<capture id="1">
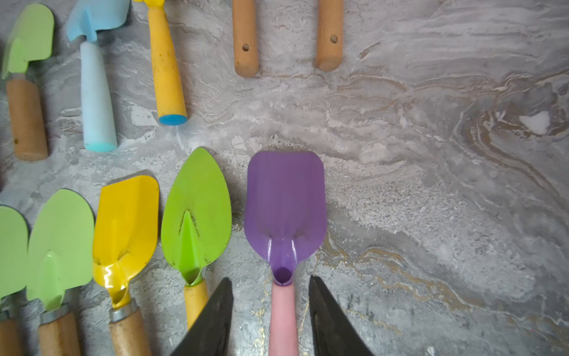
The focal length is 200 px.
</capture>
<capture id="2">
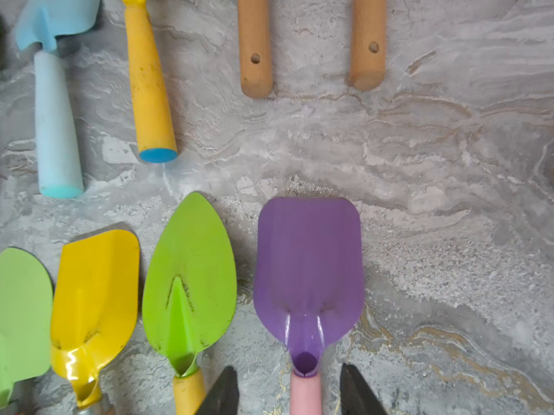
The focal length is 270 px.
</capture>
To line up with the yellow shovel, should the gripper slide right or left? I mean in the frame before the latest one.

left

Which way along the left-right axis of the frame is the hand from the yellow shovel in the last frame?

right

